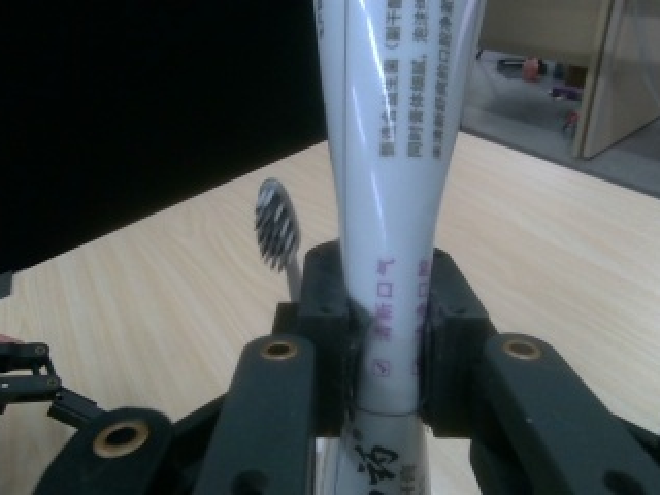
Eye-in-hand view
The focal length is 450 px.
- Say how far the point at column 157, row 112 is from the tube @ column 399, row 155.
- 60.7cm.
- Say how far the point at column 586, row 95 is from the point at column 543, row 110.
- 55.4cm.
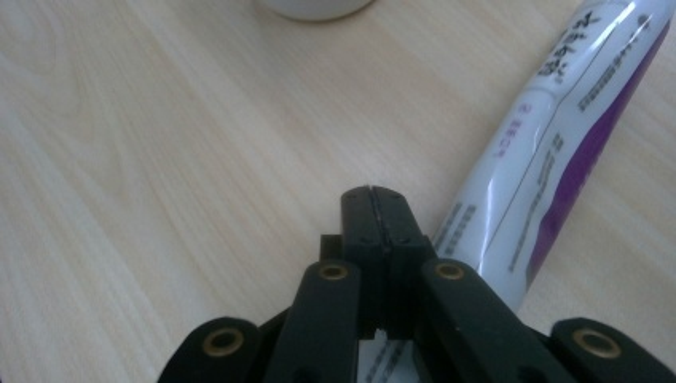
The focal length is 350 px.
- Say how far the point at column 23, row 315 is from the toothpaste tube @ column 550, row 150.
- 18.5cm.
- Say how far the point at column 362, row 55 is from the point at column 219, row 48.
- 6.5cm.
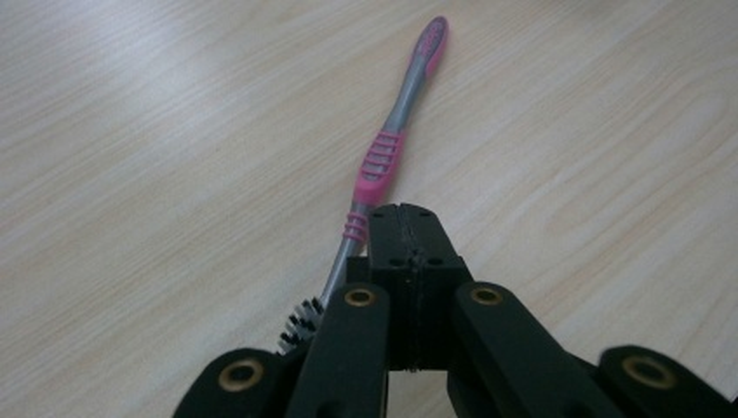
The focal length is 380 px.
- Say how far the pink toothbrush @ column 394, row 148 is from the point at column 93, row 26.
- 21.9cm.
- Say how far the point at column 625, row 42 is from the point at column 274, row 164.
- 17.0cm.
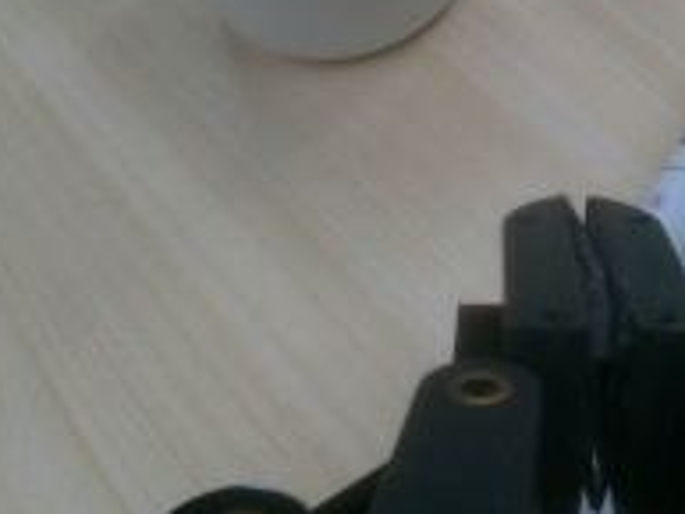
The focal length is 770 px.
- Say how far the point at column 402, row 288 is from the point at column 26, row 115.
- 11.4cm.
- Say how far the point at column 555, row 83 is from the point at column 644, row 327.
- 12.9cm.
